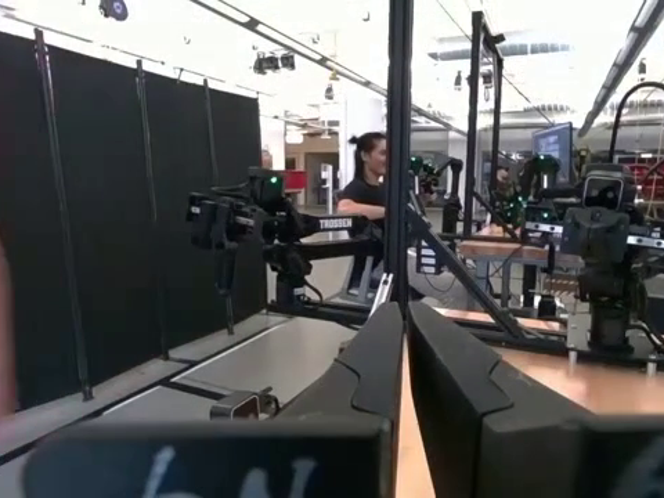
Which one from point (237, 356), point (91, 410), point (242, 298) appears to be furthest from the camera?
point (242, 298)

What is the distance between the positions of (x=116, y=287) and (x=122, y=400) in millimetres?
614

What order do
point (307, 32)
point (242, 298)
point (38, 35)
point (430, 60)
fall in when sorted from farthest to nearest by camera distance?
point (430, 60) → point (307, 32) → point (242, 298) → point (38, 35)

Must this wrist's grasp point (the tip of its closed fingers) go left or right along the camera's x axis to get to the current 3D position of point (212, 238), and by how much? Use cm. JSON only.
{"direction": "left", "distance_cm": 22.8}

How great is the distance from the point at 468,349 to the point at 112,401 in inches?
108.14

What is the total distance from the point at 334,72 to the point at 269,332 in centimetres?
259.5

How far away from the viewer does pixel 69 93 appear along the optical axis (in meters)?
2.236

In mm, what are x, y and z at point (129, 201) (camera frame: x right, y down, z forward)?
(-1124, -268, 2582)

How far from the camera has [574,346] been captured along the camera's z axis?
0.674 meters

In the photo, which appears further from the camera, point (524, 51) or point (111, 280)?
point (524, 51)

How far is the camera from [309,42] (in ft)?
13.452

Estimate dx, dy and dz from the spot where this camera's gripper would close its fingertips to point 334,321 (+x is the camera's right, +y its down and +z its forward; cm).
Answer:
(-1.3, 13.0, 80.9)

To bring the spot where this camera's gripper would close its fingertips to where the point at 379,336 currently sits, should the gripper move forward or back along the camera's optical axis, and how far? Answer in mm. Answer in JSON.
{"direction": "back", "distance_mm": 24}

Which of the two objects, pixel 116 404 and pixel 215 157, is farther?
pixel 215 157

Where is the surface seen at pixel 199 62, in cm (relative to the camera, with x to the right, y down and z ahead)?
(-124.2, -176.7, 431.5)

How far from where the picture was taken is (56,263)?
2284 millimetres

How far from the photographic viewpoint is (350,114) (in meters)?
4.641

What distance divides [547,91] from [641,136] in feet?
3.462

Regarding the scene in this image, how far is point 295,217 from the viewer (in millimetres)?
904

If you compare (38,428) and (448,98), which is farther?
(448,98)

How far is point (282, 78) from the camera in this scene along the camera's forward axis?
15.089ft

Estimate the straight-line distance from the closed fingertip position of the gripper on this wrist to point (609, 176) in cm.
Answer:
55.6

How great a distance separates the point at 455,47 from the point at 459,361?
4915mm

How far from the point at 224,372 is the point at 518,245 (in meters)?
1.867

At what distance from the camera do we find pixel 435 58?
4403mm

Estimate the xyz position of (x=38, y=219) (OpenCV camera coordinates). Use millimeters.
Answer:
(-1371, -140, 2192)

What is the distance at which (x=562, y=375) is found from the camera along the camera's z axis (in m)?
0.625
